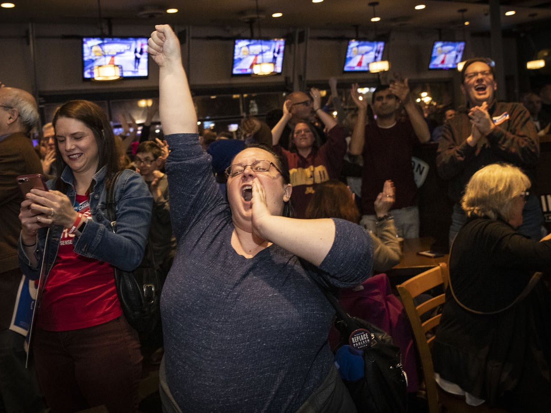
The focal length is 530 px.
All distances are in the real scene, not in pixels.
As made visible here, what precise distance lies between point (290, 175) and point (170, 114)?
98.2 inches

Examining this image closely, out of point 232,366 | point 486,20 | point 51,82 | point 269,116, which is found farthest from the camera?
point 486,20

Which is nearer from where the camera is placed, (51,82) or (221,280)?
(221,280)

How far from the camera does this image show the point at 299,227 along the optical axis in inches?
52.3

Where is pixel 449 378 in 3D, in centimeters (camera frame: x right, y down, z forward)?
(81, 80, 244)

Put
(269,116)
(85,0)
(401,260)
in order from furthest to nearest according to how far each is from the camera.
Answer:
(85,0) → (269,116) → (401,260)

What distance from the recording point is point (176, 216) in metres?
1.66

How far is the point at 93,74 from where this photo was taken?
28.9 ft

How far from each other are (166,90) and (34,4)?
716 centimetres

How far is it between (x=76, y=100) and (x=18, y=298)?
1.02m

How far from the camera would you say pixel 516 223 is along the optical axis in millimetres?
2545

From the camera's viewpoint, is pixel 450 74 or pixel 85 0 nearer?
pixel 85 0

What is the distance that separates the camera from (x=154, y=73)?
963cm

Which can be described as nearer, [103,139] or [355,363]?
[355,363]

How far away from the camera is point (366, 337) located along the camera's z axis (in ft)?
5.09

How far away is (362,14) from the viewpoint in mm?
10194

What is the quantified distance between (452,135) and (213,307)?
260 cm

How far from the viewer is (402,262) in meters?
3.27

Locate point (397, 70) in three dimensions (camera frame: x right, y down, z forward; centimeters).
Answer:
(285, -317, 1226)

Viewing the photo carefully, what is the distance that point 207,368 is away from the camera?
1404 millimetres

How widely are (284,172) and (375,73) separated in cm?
1058

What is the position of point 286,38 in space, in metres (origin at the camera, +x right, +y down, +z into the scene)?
(0.23, -3.46, 10.86)

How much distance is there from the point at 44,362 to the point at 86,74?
25.2ft
